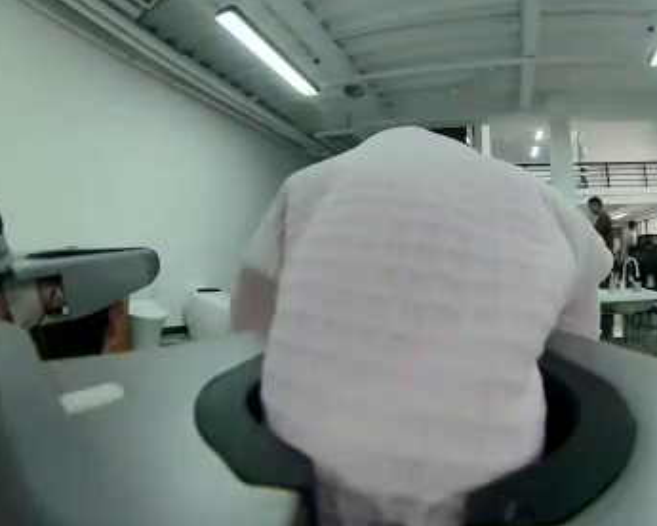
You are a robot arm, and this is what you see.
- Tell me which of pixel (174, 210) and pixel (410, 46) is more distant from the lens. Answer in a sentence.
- Comparing pixel (174, 210) with pixel (410, 46), the object at greater depth is pixel (174, 210).
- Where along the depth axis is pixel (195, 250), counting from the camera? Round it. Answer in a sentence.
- The range from the camera to pixel (195, 250) is 310 centimeters.
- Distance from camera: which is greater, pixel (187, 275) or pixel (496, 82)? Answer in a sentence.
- In this photo, of pixel (187, 275) and pixel (496, 82), the more distant one is pixel (187, 275).
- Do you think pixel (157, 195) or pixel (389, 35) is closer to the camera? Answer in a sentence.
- Of pixel (157, 195) and pixel (389, 35), the lower depth value goes to pixel (389, 35).
